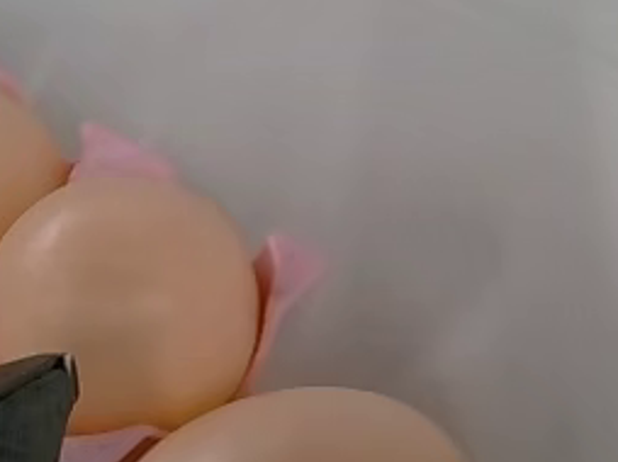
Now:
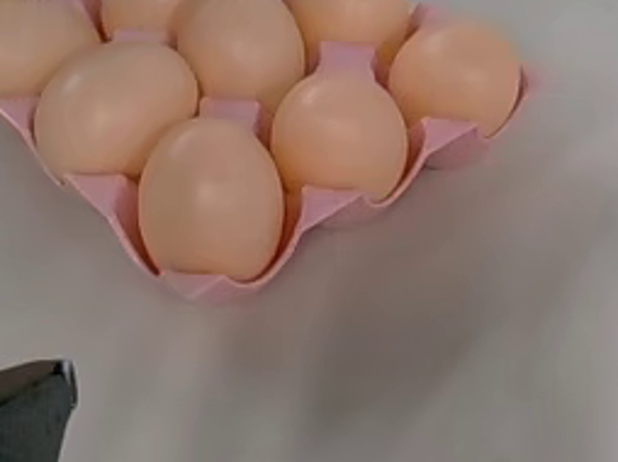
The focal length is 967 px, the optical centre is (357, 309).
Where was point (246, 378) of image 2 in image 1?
out of view
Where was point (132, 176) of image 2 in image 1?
out of view
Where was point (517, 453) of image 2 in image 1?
out of view
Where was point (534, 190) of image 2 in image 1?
hidden
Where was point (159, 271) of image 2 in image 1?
out of view
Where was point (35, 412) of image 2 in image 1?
on the gripper
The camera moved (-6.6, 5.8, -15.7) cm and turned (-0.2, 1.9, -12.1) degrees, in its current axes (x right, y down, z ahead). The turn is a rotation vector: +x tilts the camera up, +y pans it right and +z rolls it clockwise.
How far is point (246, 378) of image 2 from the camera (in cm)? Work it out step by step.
In image 1: out of view, so can't triangulate
Depth by eye ≈ 26.1 cm
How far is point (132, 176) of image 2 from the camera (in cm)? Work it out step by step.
In image 1: out of view, so can't triangulate
Depth by eye ≈ 27.3 cm
